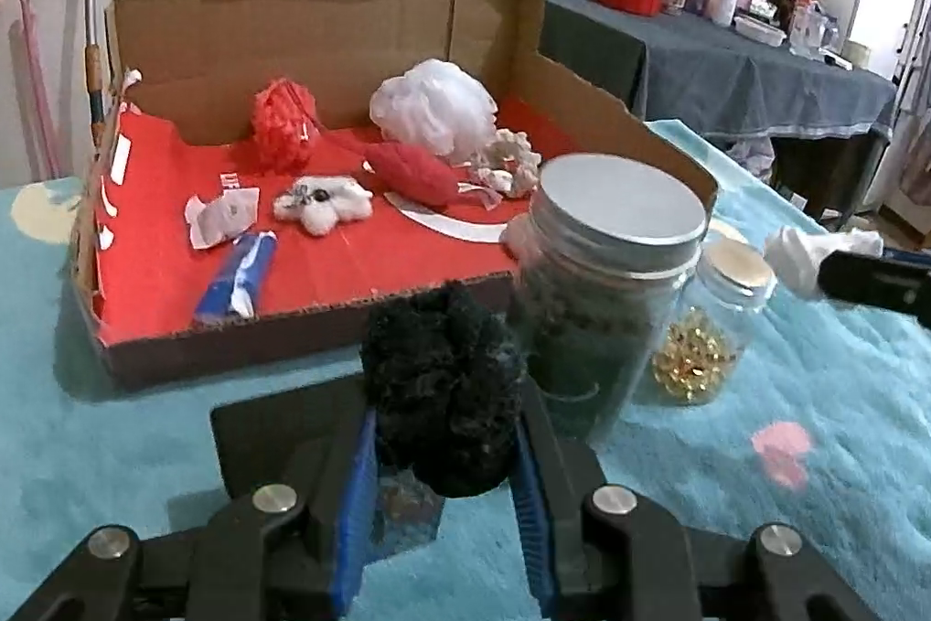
> how wide the black fluffy ball seen at (441, 394) is in mm?
29
> I'd like the real length of the black fluffy ball seen at (441, 394), please. Report lengths in mm.
42
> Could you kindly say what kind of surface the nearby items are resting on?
A soft light-blue cloth or blanket
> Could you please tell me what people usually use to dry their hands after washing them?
A towel
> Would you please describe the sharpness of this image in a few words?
Somewhat soft and grainy
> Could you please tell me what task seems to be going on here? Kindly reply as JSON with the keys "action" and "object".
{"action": "gripping and moving", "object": "black fluffy ball"}
